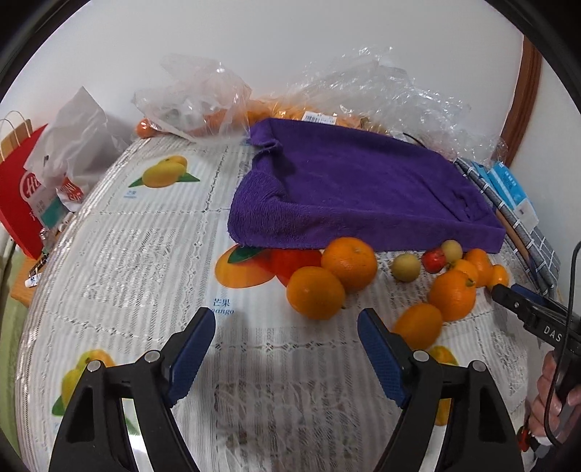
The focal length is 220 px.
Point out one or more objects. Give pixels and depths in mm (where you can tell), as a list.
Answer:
- small red fruit (434, 260): 169 mm
- purple towel (363, 196): 230 mm
- pale green fruit (406, 267): 159 mm
- counter (145, 254): 155 mm
- red paper bag (18, 189)

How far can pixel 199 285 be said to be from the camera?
0.480 feet

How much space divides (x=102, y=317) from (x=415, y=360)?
18.7 centimetres

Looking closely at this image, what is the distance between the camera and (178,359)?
0.067 m

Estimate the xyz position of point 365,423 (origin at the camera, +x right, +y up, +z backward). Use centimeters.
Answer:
(4.6, -10.2, -9.7)

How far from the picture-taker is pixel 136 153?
0.258 m

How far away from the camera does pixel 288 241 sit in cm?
16.7

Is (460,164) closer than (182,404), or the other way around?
(182,404)

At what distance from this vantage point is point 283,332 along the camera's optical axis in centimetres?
13.3

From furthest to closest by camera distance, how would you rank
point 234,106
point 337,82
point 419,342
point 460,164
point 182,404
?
point 337,82
point 460,164
point 234,106
point 419,342
point 182,404

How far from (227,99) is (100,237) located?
195mm

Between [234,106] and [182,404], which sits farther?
[234,106]

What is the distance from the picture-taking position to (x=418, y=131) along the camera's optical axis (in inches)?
14.04

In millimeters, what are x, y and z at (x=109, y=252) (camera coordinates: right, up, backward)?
(-154, -1, -149)

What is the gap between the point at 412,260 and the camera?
0.524ft

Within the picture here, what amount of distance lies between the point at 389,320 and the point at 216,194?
19.0cm

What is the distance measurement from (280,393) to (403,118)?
19.54 inches

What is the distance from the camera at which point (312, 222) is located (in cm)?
15.8
